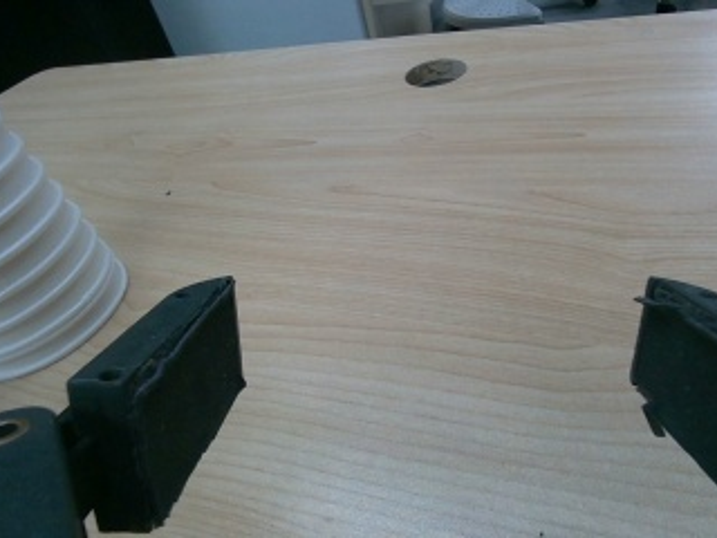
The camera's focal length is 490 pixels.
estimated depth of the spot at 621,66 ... 32.4 centimetres
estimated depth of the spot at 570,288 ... 20.0 centimetres
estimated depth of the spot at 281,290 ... 24.3 centimetres
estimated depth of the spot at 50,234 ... 22.5 centimetres
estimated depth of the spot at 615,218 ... 22.2 centimetres
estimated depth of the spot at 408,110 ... 34.7 centimetres
